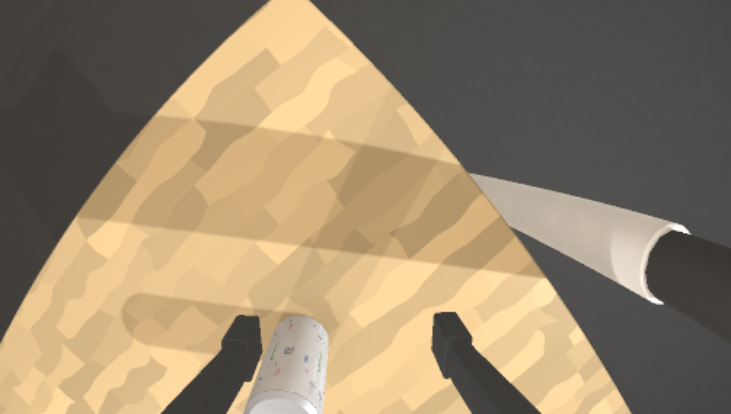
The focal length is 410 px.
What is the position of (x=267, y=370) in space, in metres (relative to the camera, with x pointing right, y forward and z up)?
(-0.069, 0.267, -0.115)

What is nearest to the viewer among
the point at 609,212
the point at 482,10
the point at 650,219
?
the point at 650,219

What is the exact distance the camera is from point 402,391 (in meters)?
0.383

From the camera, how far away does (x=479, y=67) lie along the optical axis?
1239mm

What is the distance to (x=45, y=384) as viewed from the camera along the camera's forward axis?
1.203 ft

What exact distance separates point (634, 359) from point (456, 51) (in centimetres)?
142.4

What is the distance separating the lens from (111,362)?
0.366 meters

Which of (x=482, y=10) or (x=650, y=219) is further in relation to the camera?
(x=482, y=10)

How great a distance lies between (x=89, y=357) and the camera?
1.195 feet

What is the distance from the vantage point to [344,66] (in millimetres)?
339

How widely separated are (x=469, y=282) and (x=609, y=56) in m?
1.331

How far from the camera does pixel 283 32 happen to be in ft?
1.091

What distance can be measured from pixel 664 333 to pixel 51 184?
8.394 feet

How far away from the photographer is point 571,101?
126.4 centimetres

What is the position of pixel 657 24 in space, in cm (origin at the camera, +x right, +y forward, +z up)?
(114.1, 123.3, 74.7)

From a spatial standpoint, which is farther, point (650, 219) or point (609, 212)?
point (609, 212)
